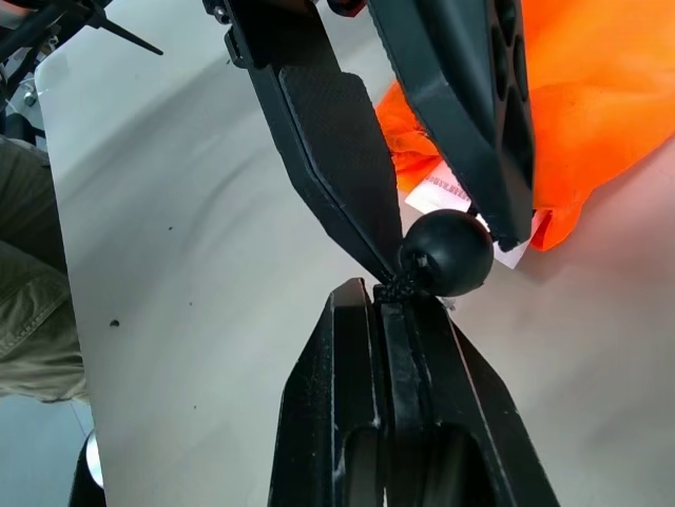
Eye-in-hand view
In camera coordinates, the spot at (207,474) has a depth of 0.169 m.
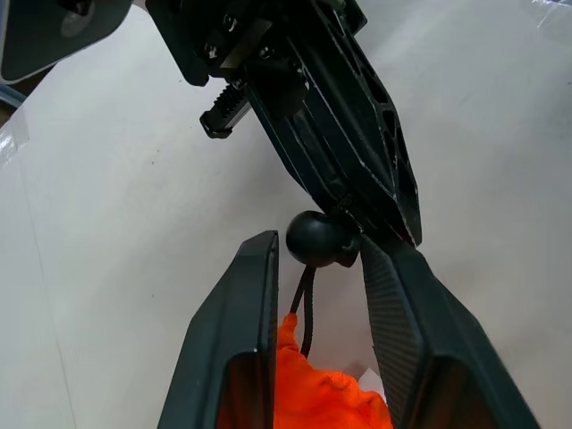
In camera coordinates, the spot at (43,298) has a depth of 0.290 m.
